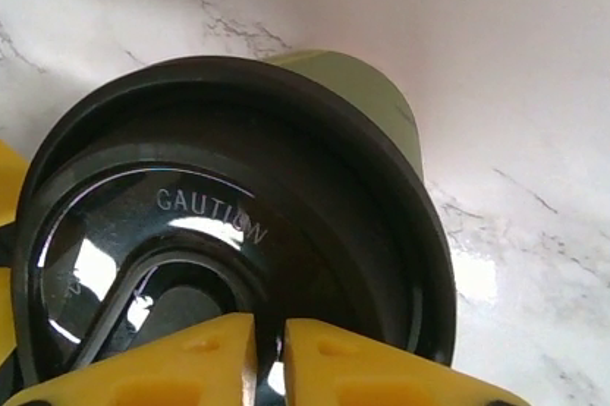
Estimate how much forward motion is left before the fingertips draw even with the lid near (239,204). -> ~0.6 cm.
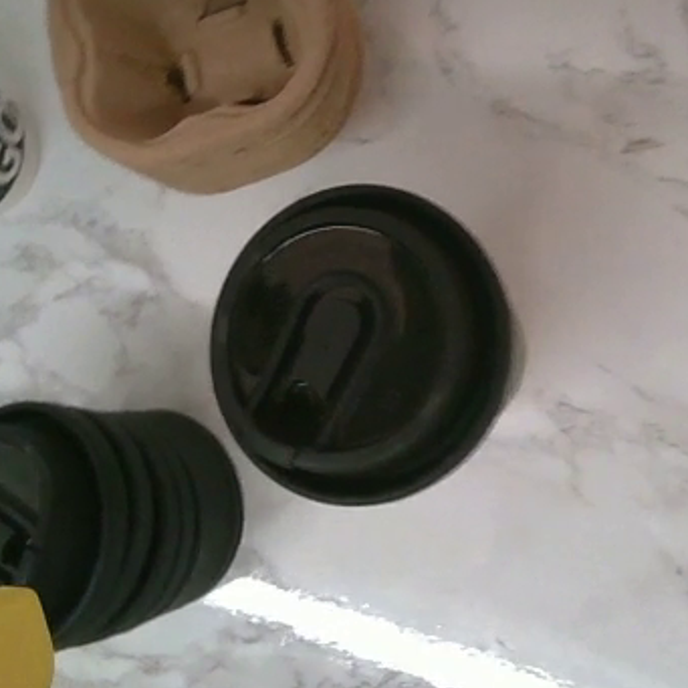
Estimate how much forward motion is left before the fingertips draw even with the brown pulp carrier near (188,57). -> ~26.9 cm.
